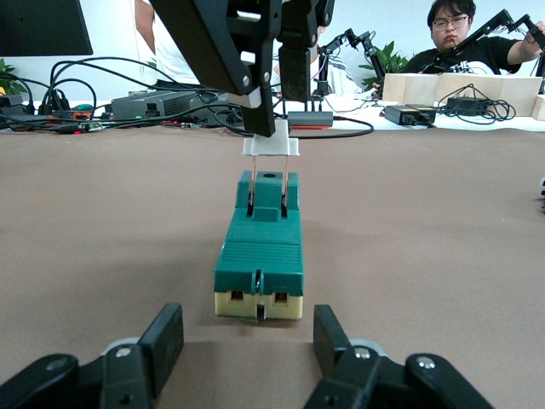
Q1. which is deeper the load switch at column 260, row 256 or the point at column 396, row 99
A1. point at column 396, row 99

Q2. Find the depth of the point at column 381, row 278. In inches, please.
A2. 7.8

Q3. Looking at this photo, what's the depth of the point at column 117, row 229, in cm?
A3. 26.3

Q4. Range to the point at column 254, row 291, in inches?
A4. 6.1

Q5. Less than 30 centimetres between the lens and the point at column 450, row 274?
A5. Yes

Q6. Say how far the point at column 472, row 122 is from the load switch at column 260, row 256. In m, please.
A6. 0.719

